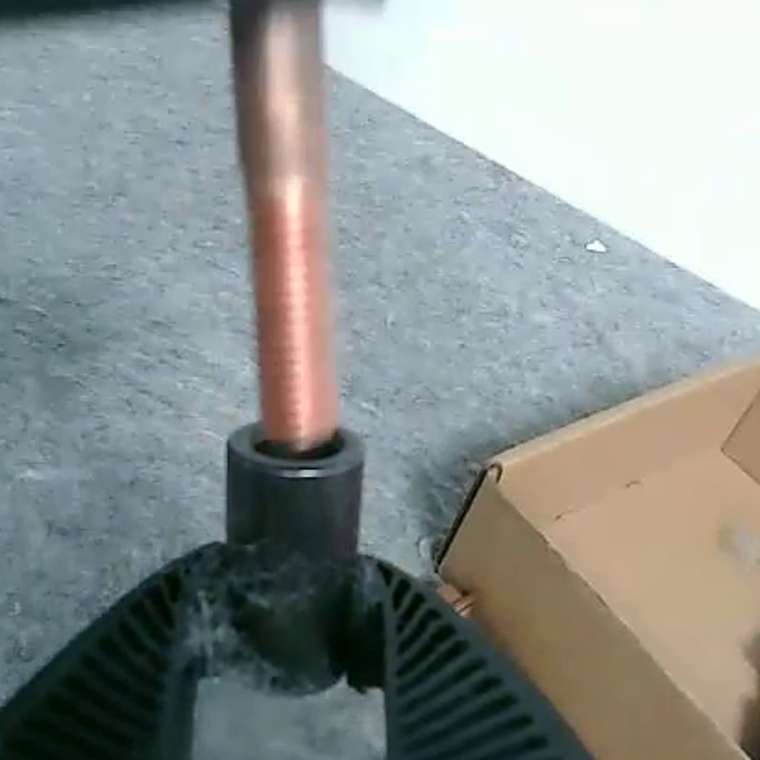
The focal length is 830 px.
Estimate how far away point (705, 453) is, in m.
0.332
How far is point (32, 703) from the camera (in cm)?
8.8
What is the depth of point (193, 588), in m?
0.109
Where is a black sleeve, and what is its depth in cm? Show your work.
Position in the image: (294, 494)
Endpoints: (225, 486), (360, 495)
Size in pixels = sqrt((360 - 225)^2 + (495 - 486)^2) = 135 px
True size: about 1.7 cm
Distance = focal length * true size / size in pixels = 830 * 1.7 / 135 = 10.5 cm
